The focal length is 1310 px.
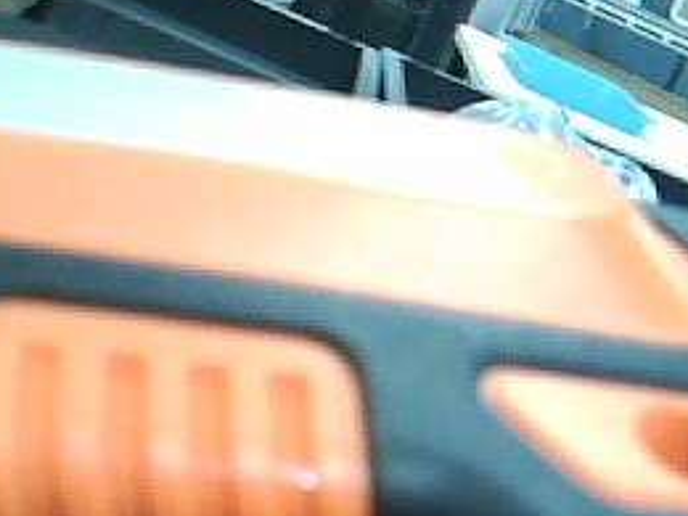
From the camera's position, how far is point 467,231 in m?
0.075

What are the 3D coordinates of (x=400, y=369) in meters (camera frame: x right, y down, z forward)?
(0.003, 0.005, 0.063)

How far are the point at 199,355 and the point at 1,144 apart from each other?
2.2 cm

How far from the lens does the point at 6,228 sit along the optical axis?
0.222ft

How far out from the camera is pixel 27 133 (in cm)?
7.8

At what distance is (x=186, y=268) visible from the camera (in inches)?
2.62

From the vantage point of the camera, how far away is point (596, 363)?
6.6cm

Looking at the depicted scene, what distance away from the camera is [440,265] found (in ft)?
0.232

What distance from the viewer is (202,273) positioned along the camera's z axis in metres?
0.066

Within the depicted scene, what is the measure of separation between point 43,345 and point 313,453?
0.014 meters

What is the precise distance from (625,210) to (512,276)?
0.046 ft

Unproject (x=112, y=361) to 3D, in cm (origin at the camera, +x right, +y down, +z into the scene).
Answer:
(-1.1, 0.5, 6.1)

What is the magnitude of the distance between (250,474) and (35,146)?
28mm

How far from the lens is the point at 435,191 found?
7.9cm

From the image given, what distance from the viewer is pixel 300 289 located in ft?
0.218

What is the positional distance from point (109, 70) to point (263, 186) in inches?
1.11

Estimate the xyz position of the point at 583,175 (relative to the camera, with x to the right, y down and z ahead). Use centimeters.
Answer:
(1.6, -0.6, 8.8)
